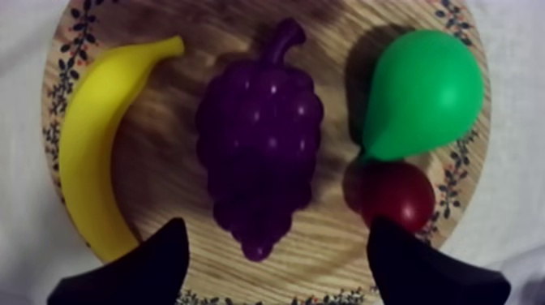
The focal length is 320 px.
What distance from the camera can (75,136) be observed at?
5.93 inches

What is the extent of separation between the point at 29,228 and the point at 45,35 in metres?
0.168

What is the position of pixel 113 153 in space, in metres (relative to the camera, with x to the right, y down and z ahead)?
(-0.109, -0.001, 0.197)

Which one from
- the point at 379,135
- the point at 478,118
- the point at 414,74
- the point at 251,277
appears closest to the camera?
the point at 414,74

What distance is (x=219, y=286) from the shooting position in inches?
8.93

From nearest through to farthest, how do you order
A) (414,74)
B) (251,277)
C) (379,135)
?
(414,74) < (379,135) < (251,277)

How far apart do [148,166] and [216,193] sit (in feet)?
0.227

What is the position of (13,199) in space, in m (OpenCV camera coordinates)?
(-0.228, 0.039, 0.205)

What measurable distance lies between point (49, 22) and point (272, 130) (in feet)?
0.591

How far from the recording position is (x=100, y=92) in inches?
5.95

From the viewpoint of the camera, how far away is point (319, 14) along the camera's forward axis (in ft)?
0.582

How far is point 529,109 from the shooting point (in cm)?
20.6

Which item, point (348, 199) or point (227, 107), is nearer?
point (227, 107)

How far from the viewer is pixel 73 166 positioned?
0.153 meters

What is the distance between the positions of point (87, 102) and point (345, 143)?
161mm

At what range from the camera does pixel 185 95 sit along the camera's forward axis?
0.189 metres

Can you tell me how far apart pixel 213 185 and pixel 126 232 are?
7.9cm

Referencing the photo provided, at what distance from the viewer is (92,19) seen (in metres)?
0.163

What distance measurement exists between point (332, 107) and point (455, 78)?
8.4cm

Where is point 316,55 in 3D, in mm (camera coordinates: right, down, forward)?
(27, -62, 186)

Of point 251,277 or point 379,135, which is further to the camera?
point 251,277

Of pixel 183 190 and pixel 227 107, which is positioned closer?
pixel 227 107

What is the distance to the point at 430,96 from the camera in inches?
5.31
